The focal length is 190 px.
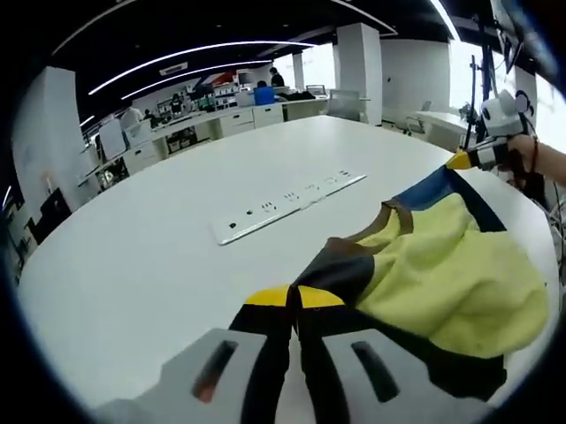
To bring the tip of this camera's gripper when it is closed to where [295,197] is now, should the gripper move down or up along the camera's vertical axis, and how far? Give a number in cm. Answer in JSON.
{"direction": "up", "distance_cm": 6.9}

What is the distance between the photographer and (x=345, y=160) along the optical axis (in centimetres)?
40.1

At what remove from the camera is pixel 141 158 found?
55.81 inches

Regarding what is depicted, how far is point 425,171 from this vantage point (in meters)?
0.339

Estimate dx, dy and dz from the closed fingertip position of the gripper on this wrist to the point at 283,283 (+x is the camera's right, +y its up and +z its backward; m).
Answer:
(-0.005, -0.025, -0.054)

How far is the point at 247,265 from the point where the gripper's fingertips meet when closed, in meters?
0.091

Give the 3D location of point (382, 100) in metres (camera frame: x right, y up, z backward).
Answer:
(2.287, 2.734, -3.705)

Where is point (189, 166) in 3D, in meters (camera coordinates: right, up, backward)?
(-0.302, 0.126, -0.486)

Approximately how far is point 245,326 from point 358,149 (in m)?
0.481

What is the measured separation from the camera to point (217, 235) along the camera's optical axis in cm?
24.3

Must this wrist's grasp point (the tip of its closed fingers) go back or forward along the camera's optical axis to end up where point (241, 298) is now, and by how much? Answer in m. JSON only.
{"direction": "forward", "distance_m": 0.043}

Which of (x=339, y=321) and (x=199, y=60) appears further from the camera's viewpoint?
(x=199, y=60)

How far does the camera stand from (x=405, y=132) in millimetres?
2408

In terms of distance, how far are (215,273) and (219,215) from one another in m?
0.108

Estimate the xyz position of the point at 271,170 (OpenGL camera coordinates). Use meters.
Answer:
(-0.043, 0.083, -0.389)

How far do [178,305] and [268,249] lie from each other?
0.128 meters

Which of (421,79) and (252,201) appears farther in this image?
(421,79)

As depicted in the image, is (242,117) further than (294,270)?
Yes

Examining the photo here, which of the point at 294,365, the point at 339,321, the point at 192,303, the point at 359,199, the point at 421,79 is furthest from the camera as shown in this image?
the point at 421,79

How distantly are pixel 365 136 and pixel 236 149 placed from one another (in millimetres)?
419

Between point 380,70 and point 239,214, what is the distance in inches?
178.47

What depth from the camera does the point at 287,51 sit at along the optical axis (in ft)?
14.519

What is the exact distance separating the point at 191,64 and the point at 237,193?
5992mm

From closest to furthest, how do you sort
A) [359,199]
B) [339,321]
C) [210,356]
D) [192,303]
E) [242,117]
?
[210,356], [339,321], [192,303], [359,199], [242,117]

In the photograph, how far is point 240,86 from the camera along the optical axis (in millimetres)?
4207

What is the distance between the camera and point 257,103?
2.053 meters

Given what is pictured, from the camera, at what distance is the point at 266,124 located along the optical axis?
2067 mm
